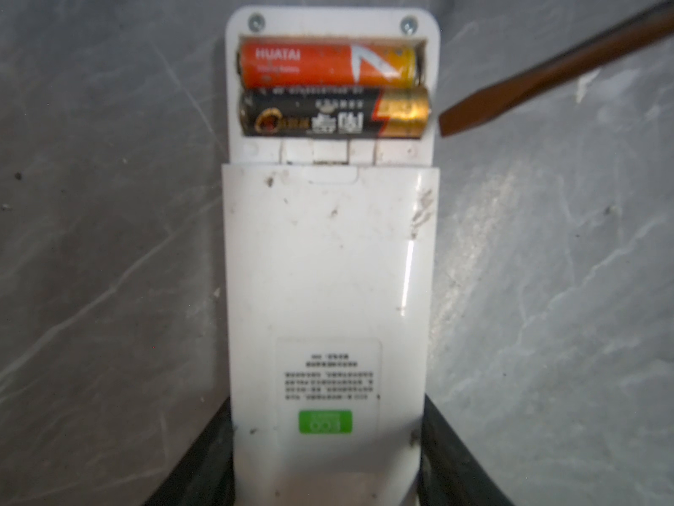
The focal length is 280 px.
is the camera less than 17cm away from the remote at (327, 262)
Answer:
yes
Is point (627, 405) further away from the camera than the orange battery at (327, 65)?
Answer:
yes
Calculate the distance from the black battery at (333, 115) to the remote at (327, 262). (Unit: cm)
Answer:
3.4cm
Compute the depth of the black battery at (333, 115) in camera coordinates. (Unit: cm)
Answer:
6.8cm
